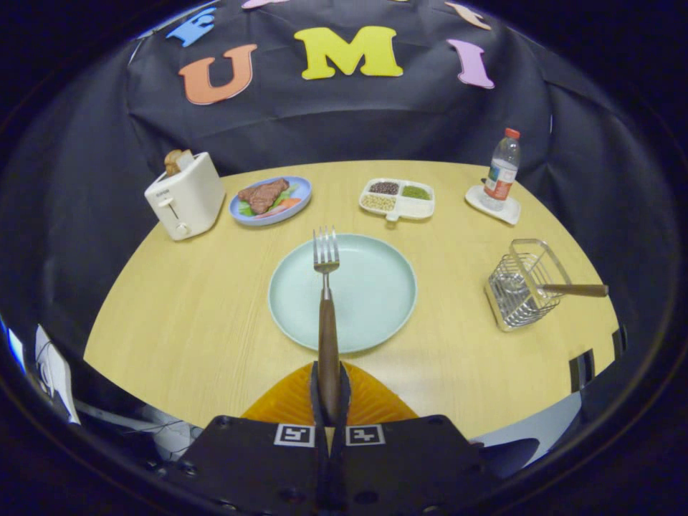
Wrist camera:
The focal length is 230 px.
[INFO] the spot at (289,324) observed depth: 289 millimetres.
[INFO] measured distance the spot at (438,189) to the spot at (289,324): 526 millimetres.
[INFO] sensor-to-spot at (438,189) distance: 558 millimetres.
